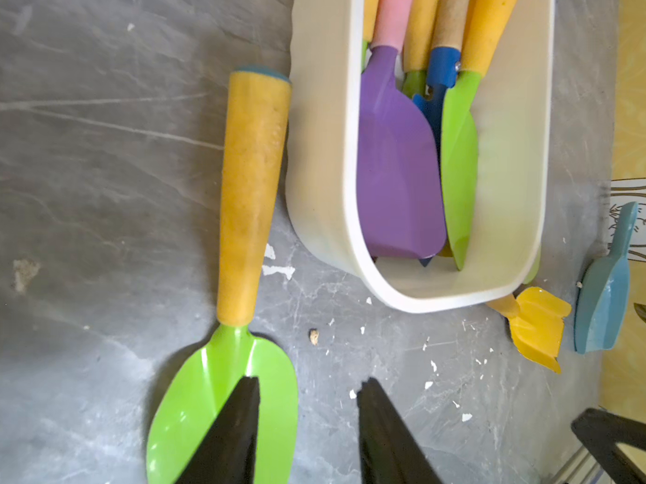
Looking at a transparency of this image from the side where it reads correctly, is the white storage box at pixel 510,109 to the left or right?
Answer:
Right
If you cropped rows off the bottom of the photo one at a time, which of the yellow handle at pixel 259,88 or the shovel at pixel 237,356 would disappear first?
Answer:
The shovel
Where should a robot be, left or right of the white storage box at pixel 510,109, to pull it away from the side edge of the picture it's nearest?
Answer:
Left
